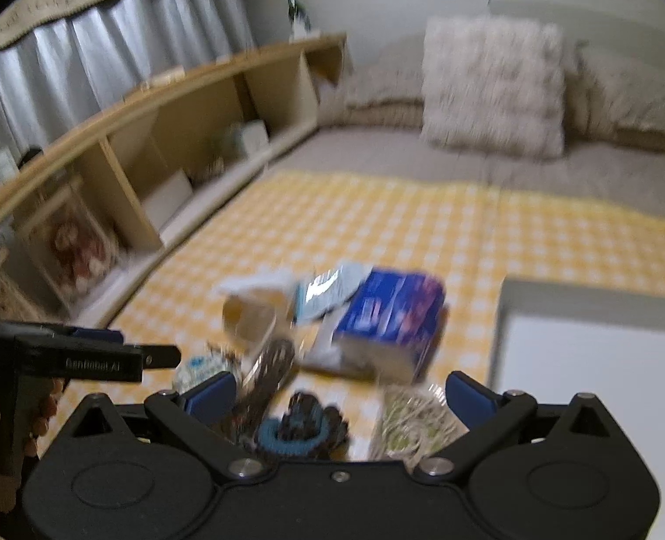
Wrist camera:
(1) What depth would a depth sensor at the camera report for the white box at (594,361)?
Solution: 9.5 in
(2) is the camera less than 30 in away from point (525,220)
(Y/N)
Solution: Y
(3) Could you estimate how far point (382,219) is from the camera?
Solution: 20.8 in
